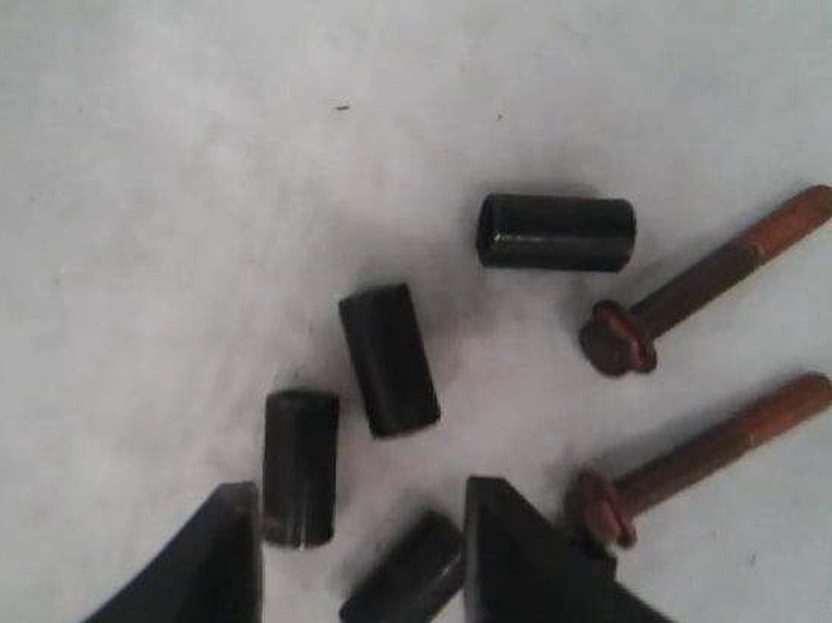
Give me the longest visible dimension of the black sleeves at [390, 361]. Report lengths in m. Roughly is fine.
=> approximately 0.04 metres
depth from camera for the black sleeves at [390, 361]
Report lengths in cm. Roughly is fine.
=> approximately 17 centimetres
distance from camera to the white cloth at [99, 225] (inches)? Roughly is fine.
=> approximately 7 inches
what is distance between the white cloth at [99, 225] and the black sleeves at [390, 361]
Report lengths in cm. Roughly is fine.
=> approximately 8 centimetres
